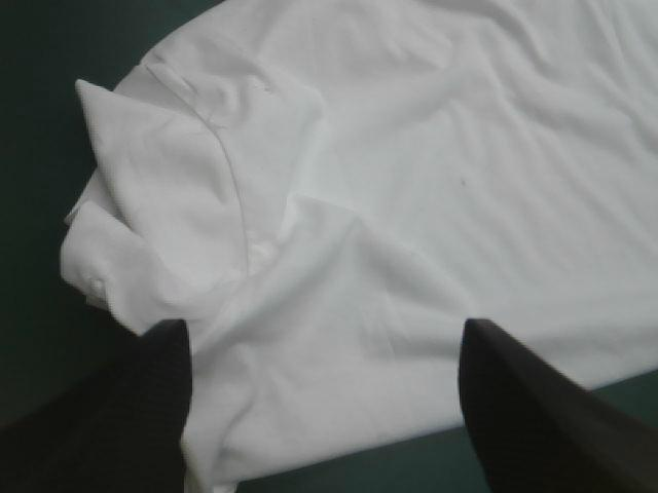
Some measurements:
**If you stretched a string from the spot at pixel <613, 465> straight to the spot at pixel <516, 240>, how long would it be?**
about 0.277m

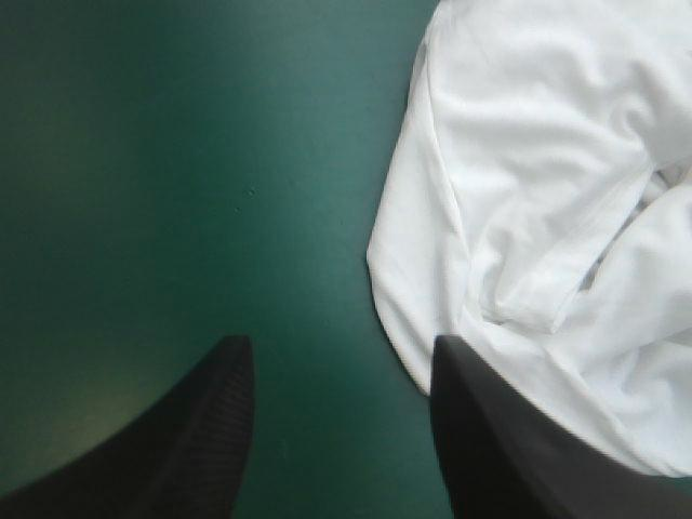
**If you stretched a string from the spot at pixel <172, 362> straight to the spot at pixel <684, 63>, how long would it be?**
about 0.351m

